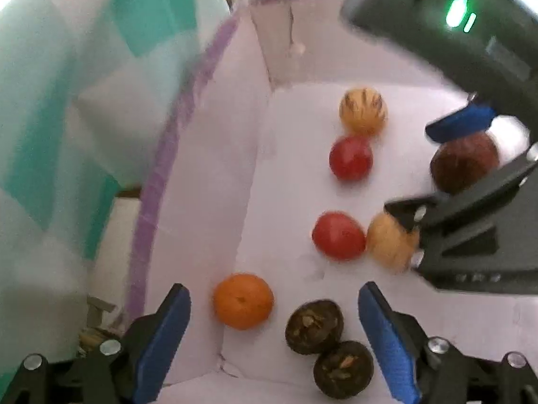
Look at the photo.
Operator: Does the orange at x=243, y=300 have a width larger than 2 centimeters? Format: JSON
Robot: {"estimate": true}
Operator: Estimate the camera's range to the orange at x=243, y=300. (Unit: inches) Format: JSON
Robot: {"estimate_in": 7.3}
